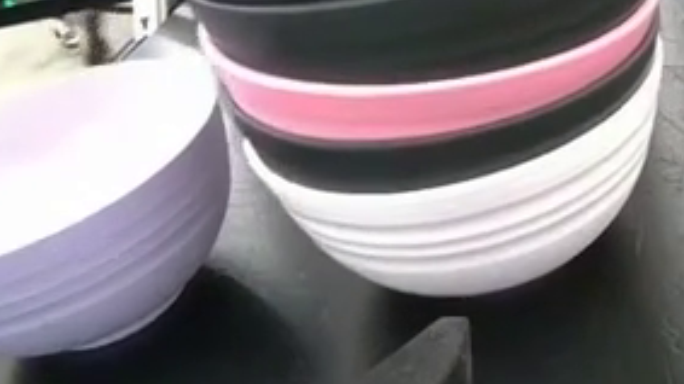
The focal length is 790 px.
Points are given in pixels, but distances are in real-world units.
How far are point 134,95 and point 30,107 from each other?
49mm

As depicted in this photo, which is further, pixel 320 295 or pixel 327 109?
pixel 320 295

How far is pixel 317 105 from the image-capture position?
22.0 centimetres

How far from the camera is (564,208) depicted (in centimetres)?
22.7

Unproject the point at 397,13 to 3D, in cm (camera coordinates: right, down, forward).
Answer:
(1.5, -4.5, 19.8)

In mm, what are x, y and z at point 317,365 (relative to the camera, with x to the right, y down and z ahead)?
(-8, 65, 295)

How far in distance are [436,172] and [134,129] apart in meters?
0.205

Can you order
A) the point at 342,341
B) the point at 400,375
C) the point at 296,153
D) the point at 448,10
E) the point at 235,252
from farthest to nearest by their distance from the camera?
the point at 235,252, the point at 342,341, the point at 296,153, the point at 448,10, the point at 400,375

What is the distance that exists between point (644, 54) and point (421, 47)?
0.245ft

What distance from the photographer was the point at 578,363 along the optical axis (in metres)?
0.251

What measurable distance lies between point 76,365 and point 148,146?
10.1 centimetres

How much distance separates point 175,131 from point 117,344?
95 mm

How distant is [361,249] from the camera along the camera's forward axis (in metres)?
0.245

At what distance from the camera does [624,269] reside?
0.916 ft

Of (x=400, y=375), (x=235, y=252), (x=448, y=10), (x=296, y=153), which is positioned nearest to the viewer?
(x=400, y=375)

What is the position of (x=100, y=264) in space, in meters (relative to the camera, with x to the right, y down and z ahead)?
(-0.078, 0.025, 0.281)

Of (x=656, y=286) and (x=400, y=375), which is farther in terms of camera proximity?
(x=656, y=286)

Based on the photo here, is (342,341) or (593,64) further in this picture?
(342,341)

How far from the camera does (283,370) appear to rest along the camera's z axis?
29.9 cm

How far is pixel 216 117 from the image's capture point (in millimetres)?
320

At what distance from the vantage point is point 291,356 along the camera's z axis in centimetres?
30.4

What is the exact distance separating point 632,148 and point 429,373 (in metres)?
0.174

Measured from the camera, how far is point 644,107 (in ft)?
0.762
